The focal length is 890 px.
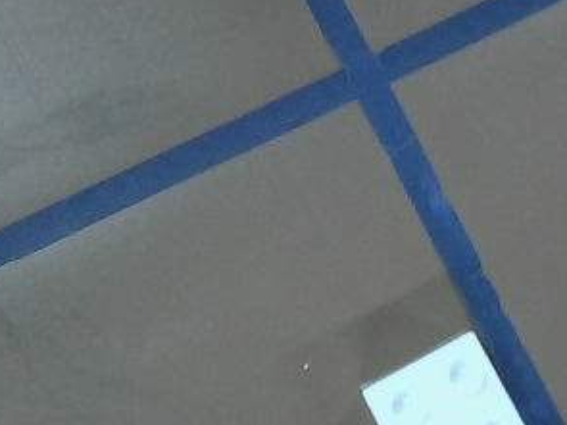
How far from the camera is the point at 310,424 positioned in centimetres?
24.0

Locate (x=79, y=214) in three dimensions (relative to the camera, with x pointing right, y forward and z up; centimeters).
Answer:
(-5.7, 25.2, 0.0)

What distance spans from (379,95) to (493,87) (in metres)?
0.03

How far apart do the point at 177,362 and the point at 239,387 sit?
1.8 cm

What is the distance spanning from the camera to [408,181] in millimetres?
248

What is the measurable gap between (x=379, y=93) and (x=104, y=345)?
104 millimetres

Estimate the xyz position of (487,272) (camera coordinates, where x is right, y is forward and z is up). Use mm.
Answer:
(56, 244, -16)

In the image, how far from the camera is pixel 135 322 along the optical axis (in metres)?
0.25

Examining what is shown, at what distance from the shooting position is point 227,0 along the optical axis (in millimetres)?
258

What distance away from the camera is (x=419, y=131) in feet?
0.82

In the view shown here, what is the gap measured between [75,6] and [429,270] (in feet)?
0.42

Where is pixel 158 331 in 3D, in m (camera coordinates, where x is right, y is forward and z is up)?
(-0.034, 0.246, -0.033)

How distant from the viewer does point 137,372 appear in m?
0.24

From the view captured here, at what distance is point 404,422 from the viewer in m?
0.24

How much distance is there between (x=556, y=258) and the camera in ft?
0.80

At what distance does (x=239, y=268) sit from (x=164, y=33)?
7.2cm

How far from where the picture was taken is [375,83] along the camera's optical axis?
25.2cm

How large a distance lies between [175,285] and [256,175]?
38 millimetres
